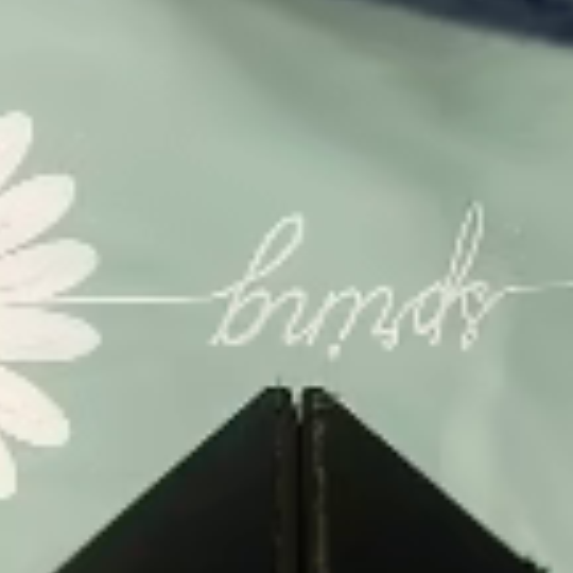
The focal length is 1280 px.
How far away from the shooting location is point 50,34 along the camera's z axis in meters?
0.330

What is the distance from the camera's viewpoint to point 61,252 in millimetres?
334

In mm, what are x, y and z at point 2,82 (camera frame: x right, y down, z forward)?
(-72, -52, 325)

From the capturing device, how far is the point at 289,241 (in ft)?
1.202

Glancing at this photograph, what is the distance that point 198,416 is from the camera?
0.354 m

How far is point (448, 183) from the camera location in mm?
392

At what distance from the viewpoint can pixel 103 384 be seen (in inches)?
13.40

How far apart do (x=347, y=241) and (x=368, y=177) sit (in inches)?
0.80

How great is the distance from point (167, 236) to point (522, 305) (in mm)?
125

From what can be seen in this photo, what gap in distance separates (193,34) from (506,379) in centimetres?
14.8

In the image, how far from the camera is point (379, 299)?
1.252ft

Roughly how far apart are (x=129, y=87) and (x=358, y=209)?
0.259ft

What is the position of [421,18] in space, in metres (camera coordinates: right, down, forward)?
(0.041, -0.082, 0.387)

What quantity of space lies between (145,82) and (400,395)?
0.399ft

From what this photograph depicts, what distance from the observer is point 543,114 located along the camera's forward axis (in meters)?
0.410

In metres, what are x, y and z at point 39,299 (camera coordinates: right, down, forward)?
(-0.064, 0.003, 0.331)

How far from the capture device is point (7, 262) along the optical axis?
0.327 meters

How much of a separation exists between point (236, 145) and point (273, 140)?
1.2 centimetres
